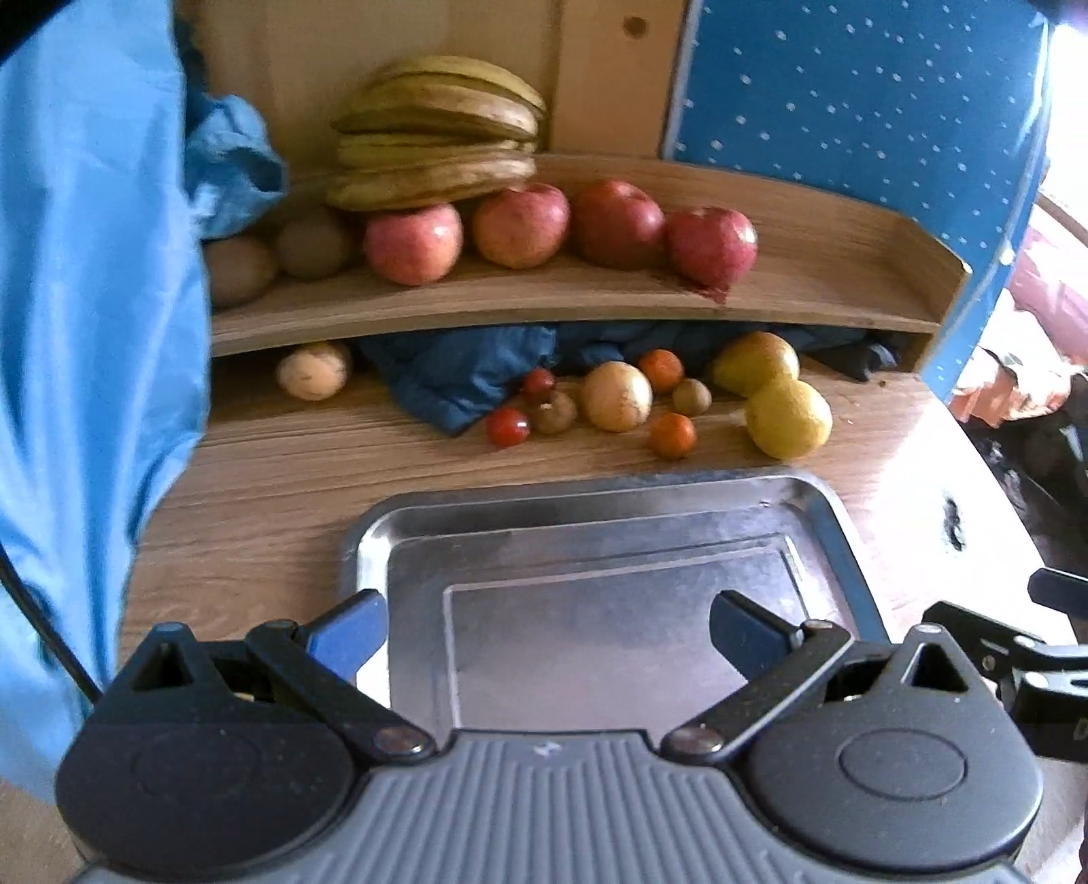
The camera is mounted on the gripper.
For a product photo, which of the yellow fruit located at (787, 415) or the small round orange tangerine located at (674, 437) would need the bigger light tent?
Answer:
the yellow fruit
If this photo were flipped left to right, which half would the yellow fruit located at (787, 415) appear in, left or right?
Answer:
left
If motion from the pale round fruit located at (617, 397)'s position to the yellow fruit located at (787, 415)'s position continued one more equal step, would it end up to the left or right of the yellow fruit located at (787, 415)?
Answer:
right
